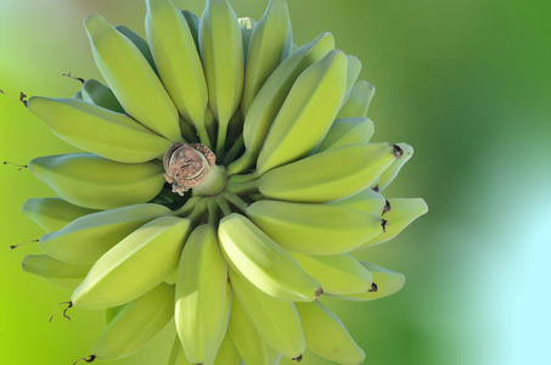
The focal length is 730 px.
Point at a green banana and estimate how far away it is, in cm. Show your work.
Position in the image: (99, 129)
Edge pixels: (27, 104), (163, 152)
Span in pixels = √((163 − 27)² + (152 − 104)²) = 144 px
True span ≈ 11.0 cm
Depth = focal length × true span / span in pixels = 730 × 11.0 / 144 = 55.8 cm
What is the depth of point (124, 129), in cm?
56.4
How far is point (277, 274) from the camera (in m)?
0.494
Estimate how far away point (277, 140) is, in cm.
55.0
